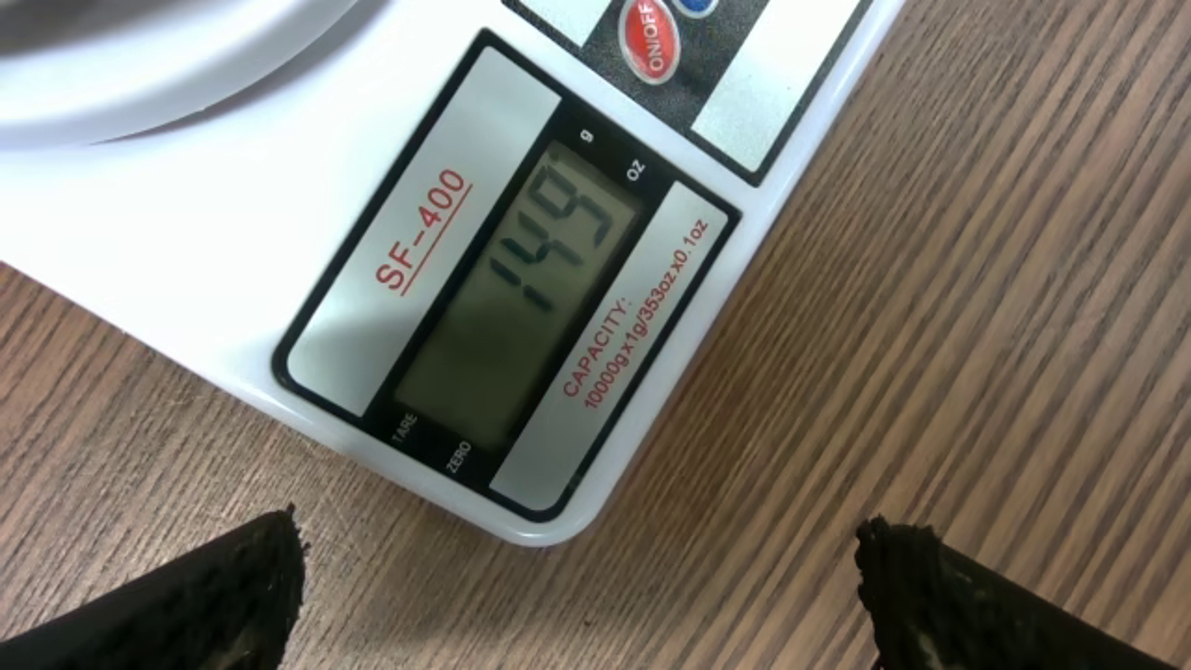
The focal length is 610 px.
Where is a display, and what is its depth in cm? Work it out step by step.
Position in the image: (477, 369)
Edge pixels: (446, 425), (599, 169)
Size in pixels = sqrt((599 - 446)**2 + (425 - 169)**2) = 298 px
Actual size ~ 5.1 cm
Depth = focal length * actual size / size in pixels = 610 * 5.1 / 298 = 10.4 cm
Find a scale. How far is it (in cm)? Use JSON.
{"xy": [428, 244], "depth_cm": 10.1}
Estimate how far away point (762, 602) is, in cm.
13.0
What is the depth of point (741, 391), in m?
0.129
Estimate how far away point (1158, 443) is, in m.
0.139
